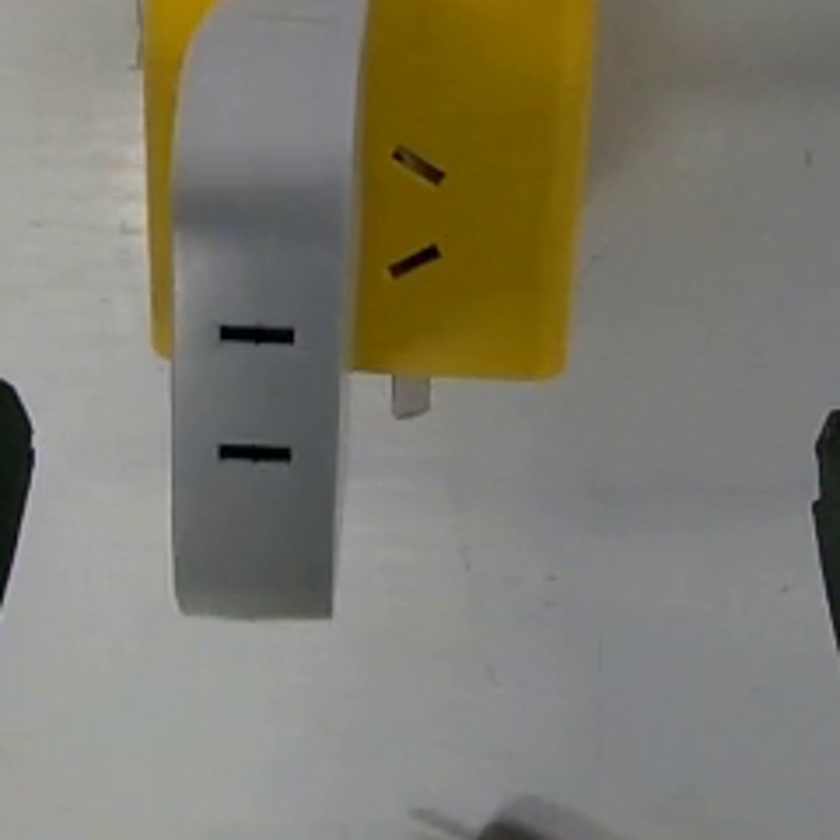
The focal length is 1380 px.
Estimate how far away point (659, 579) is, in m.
0.275
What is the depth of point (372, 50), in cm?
17.6
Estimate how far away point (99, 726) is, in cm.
28.9
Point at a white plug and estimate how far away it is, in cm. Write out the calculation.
Pixel: (264, 190)
Opposite edges: (176, 296), (351, 304)
Apparent size = sqrt((351 - 176)^2 + (304 - 296)^2) = 175 px
True size ≈ 1.6 cm
Distance from the camera = focal length * true size / apparent size = 1380 * 1.6 / 175 = 12.6 cm
